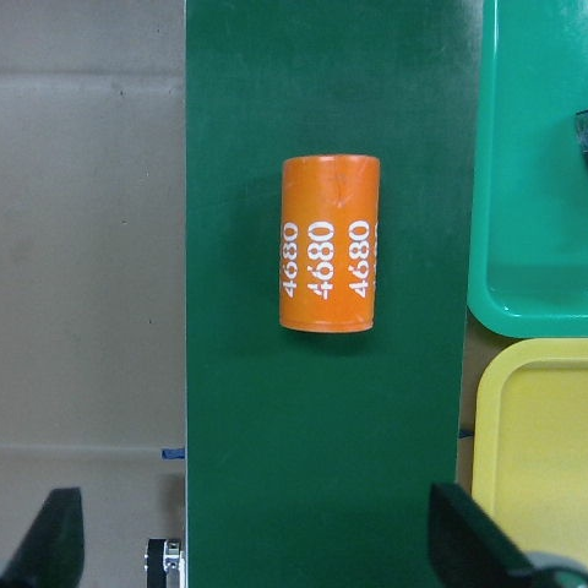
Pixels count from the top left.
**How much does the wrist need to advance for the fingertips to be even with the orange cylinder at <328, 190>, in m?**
It's 0.120 m.

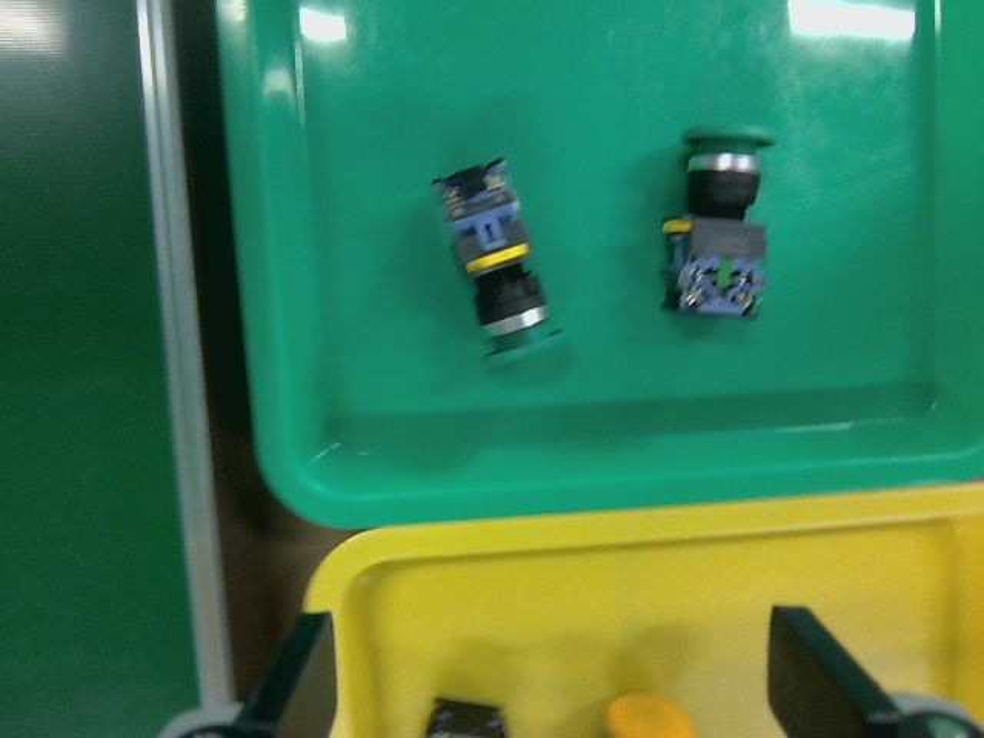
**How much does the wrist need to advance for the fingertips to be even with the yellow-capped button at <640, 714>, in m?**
It's 0.147 m.

